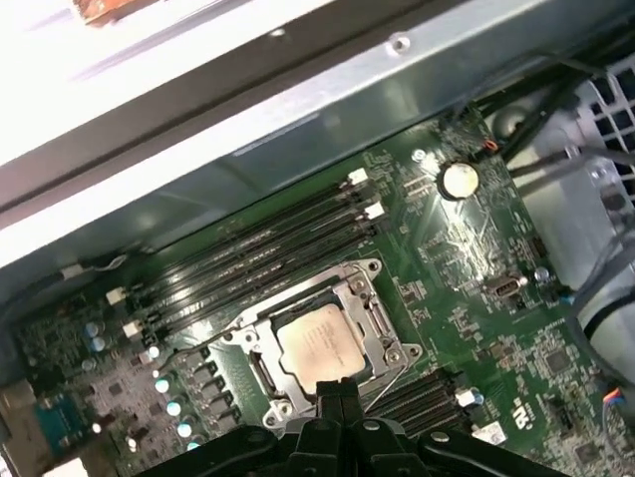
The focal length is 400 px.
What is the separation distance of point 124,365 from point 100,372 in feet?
0.049

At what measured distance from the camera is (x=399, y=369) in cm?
22.8

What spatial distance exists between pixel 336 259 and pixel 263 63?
159 mm

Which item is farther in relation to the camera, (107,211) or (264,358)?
(264,358)

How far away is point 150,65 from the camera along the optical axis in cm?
25.5

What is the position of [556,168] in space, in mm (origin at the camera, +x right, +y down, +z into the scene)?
(150, -44, 247)

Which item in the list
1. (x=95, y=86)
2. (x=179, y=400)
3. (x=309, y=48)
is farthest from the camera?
(x=95, y=86)

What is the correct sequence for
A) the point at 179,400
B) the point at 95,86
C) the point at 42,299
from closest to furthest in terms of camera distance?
the point at 42,299 → the point at 179,400 → the point at 95,86

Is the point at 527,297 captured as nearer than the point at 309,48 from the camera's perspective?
No

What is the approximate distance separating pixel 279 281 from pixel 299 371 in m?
0.052

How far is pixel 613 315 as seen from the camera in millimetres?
247

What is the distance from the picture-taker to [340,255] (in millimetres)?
230

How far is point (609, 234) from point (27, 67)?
15.22 inches

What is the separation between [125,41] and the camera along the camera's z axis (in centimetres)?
25.3

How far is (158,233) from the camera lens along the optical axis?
0.199 meters

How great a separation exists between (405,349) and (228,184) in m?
0.142

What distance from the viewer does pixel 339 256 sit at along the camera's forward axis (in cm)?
23.0

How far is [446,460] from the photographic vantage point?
0.330 ft

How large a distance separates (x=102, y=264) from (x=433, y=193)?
0.608ft

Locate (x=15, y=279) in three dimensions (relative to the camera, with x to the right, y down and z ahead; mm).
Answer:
(-118, 16, 151)

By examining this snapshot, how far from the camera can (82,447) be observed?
21.3 cm

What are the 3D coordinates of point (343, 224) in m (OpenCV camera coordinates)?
(0.015, -0.008, 0.228)

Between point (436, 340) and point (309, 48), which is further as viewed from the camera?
point (436, 340)
